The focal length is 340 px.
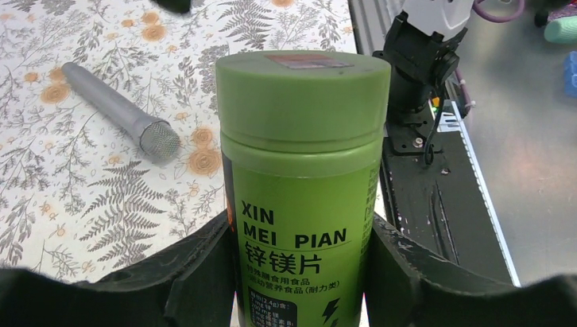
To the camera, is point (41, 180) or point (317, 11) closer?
point (41, 180)

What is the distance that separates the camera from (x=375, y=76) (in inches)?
3.27

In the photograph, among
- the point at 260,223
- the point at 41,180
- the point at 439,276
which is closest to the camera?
the point at 439,276

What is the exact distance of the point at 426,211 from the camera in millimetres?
430

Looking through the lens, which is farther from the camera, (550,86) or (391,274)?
(550,86)

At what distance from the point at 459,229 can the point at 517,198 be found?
103 mm

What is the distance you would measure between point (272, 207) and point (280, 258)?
1.7 cm

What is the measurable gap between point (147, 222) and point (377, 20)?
513 millimetres

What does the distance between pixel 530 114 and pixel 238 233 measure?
0.576m

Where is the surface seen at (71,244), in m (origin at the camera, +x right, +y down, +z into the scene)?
(-0.257, 0.096, 0.412)

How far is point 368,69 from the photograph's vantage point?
86mm

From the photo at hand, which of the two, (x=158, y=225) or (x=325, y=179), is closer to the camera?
(x=325, y=179)

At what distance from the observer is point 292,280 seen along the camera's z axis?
10.0 cm

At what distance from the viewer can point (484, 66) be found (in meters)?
0.564

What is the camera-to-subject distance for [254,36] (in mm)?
598

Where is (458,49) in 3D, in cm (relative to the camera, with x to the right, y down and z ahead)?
(29.7, -19.8, 58.2)

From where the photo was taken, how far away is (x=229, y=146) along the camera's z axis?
9.3 cm

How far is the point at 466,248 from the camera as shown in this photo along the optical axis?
1.324ft

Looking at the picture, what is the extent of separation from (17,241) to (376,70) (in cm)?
49.0

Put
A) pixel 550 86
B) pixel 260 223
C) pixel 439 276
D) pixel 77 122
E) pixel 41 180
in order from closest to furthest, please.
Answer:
pixel 439 276, pixel 260 223, pixel 41 180, pixel 77 122, pixel 550 86

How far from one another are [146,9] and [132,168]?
13.08 inches

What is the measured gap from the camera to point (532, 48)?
0.587 m

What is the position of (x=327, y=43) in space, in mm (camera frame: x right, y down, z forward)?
(67, -207, 591)
